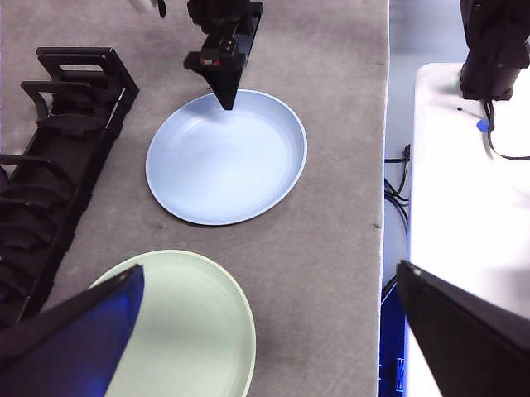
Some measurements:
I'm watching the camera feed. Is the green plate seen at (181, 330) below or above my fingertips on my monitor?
below
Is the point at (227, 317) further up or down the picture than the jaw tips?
down
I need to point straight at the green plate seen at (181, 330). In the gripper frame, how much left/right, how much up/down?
91 millimeters left, 187 millimeters down
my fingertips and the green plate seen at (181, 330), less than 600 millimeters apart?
yes
